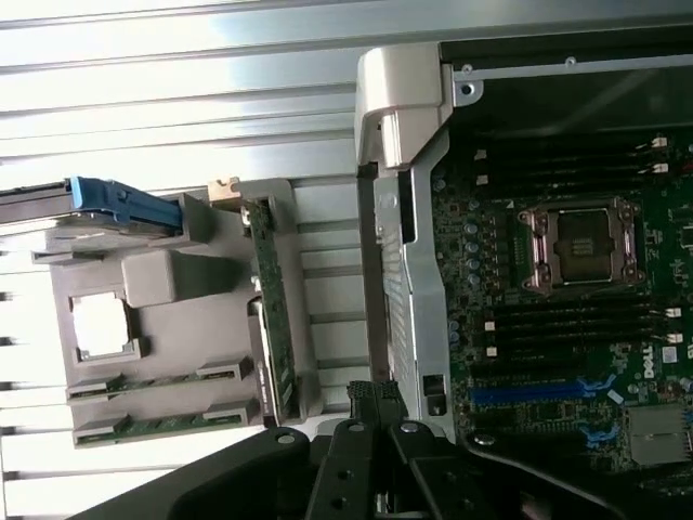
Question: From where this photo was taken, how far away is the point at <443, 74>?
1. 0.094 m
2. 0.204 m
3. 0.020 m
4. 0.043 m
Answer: 2.

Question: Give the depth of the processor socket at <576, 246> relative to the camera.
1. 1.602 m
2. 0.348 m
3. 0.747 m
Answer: 2.

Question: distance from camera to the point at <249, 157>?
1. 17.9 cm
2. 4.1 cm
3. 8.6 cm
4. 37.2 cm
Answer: 4.

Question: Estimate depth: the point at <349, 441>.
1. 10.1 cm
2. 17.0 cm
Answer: 1.

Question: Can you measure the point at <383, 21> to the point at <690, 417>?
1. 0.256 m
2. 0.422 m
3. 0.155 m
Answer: 2.

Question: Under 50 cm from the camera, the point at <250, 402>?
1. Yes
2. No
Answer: 1.

